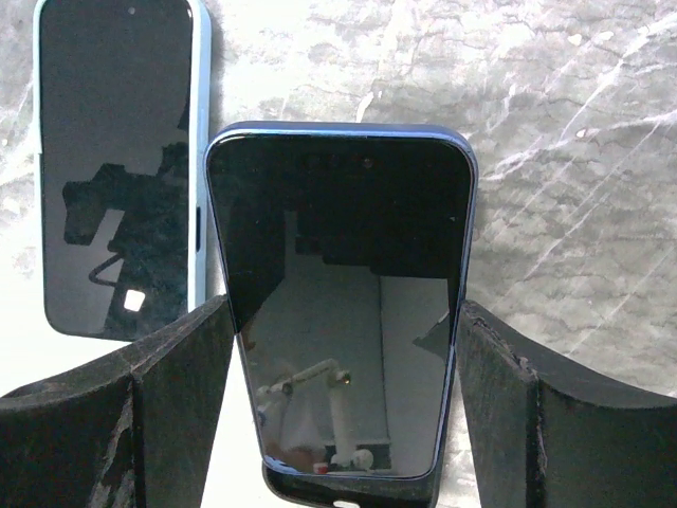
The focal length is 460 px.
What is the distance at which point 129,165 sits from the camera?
0.198 metres

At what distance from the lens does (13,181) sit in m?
0.223

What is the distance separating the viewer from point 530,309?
0.181 m

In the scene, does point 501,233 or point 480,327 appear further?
point 501,233

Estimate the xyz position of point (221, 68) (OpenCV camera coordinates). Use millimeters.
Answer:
(-49, -79, 197)

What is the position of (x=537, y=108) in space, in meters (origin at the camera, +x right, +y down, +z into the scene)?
(0.078, -0.057, 0.173)

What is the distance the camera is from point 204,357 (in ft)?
0.391

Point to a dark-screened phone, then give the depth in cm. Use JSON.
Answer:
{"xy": [343, 308], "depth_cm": 14.1}

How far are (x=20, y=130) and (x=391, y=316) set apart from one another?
19.7 cm

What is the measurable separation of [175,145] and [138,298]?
0.068 metres

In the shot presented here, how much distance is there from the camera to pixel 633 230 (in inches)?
6.71

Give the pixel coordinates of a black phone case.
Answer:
[352,491]

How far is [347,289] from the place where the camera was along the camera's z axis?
0.137 metres

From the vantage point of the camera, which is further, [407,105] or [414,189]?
[407,105]

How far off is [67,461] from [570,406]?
0.236 ft

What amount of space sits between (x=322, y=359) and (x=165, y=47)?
0.140 metres

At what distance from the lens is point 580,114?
0.559 ft

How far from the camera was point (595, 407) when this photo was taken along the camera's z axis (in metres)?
0.058

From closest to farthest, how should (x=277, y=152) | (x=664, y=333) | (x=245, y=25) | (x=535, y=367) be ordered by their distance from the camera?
(x=535, y=367) → (x=277, y=152) → (x=664, y=333) → (x=245, y=25)
